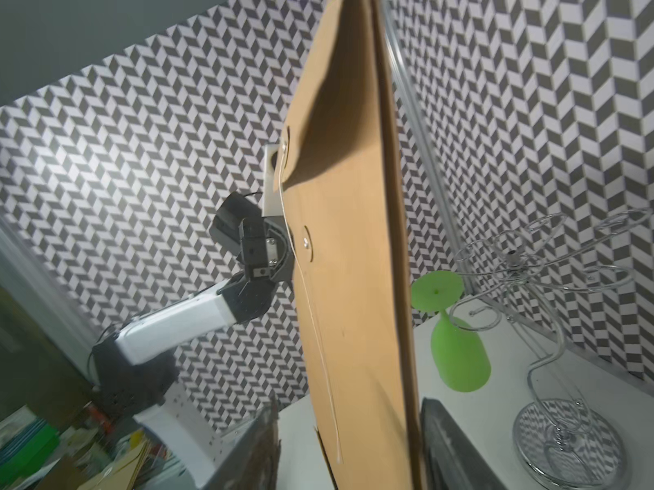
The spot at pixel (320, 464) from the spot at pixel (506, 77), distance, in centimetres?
about 77.7 centimetres
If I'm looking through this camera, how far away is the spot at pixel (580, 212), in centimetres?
about 43.9 centimetres
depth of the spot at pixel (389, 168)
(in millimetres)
about 67 millimetres
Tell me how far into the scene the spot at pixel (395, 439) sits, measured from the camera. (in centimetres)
about 8.7 centimetres
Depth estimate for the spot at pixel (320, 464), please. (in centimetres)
about 58.0 centimetres
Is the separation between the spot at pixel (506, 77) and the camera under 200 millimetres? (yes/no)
no
